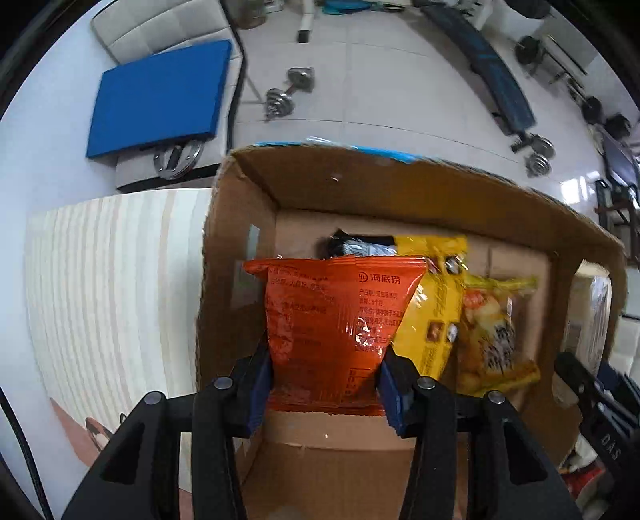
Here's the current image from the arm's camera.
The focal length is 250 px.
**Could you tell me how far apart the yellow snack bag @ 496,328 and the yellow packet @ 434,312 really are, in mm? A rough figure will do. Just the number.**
57

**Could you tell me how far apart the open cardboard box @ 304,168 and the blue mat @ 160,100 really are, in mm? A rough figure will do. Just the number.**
584

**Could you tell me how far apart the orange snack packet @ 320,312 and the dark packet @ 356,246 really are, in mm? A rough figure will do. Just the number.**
87

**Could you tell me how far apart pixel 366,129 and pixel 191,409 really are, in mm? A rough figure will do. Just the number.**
1007

